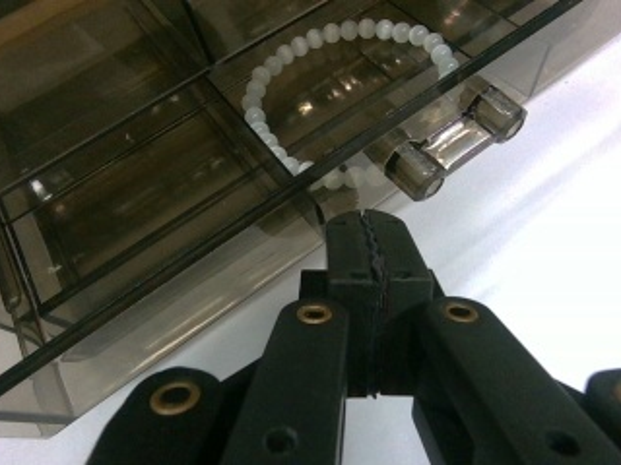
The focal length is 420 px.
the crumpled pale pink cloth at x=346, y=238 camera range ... can't see any crumpled pale pink cloth
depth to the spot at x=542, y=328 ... 4.9 inches
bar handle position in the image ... x=458, y=142
